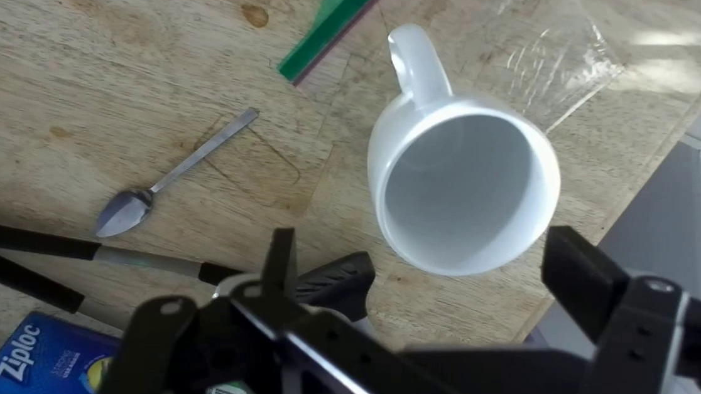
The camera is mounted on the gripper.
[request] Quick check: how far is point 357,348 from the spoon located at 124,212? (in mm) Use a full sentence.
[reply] From point 357,348 to the spoon located at 124,212 it is 297mm.
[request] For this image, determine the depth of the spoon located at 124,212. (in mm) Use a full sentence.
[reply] The spoon located at 124,212 has a depth from the camera of 332mm.
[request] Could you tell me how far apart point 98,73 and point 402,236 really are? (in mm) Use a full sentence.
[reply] Between point 98,73 and point 402,236, the distance is 223mm.
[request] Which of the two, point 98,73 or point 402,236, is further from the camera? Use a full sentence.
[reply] Between point 98,73 and point 402,236, the greater distance from the camera belongs to point 98,73.
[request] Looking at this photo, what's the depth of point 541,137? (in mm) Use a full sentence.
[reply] The estimated depth of point 541,137 from the camera is 220mm.
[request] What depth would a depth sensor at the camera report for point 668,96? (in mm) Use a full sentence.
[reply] Looking through the camera, point 668,96 is about 329mm away.
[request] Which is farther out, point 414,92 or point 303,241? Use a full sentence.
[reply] Of point 414,92 and point 303,241, the camera is farther from point 303,241.
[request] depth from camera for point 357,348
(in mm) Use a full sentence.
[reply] Point 357,348 has a depth from the camera of 88mm.
